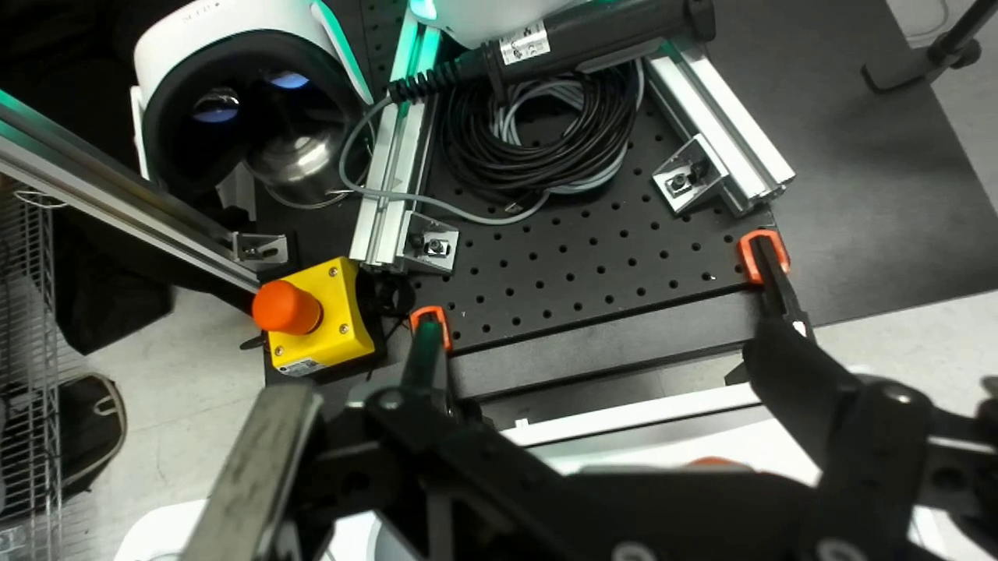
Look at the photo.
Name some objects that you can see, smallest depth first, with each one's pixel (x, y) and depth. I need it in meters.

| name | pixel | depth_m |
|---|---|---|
| white VR headset | [210, 72] | 0.419 |
| orange black clamp | [764, 256] | 0.424 |
| metal angle bracket | [725, 153] | 0.430 |
| black cylindrical tool | [593, 35] | 0.445 |
| metal angle bracket | [385, 229] | 0.465 |
| coiled black cable | [603, 124] | 0.466 |
| black perforated metal plate | [617, 250] | 0.467 |
| metal angle bracket | [429, 245] | 0.482 |
| coiled black cable | [477, 157] | 0.485 |
| metal angle bracket | [257, 252] | 0.525 |
| black perforated metal plate | [382, 20] | 0.560 |
| black bag | [93, 420] | 1.294 |

